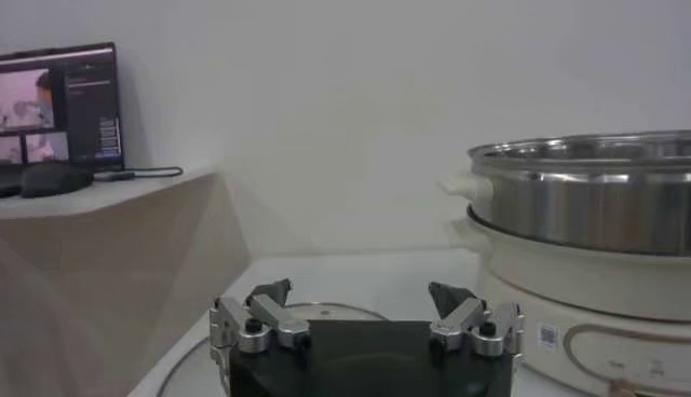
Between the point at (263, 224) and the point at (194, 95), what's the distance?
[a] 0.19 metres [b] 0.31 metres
[b] 0.31 metres

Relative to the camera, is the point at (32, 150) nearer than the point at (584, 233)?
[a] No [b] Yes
[a] No

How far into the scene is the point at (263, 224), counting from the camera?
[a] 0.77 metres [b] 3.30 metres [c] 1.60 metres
[a] 0.77 metres

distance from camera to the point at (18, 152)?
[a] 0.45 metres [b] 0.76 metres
[b] 0.76 metres

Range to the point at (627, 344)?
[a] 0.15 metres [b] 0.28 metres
[b] 0.28 metres

